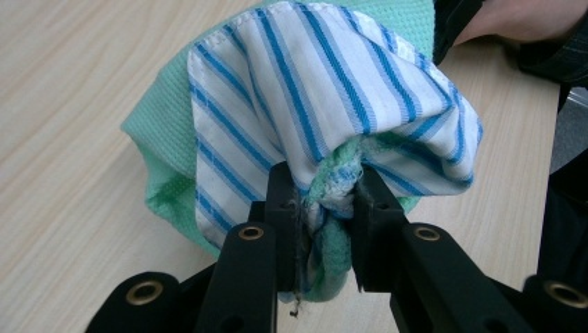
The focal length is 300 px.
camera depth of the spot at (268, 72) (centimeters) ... 9.1
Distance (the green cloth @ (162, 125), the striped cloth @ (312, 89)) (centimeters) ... 7.5
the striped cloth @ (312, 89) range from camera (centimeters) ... 8.5
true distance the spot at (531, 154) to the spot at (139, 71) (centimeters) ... 33.3
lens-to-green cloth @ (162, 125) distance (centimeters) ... 12.8
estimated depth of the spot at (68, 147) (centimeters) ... 20.8
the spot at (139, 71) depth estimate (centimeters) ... 23.6
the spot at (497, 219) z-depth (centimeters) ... 23.1
